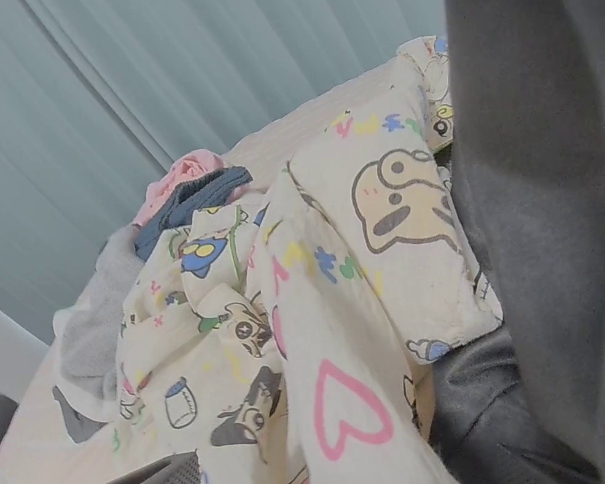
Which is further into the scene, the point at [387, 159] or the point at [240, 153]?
The point at [240, 153].
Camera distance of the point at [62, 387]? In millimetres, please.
261 millimeters.
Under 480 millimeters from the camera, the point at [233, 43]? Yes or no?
No.
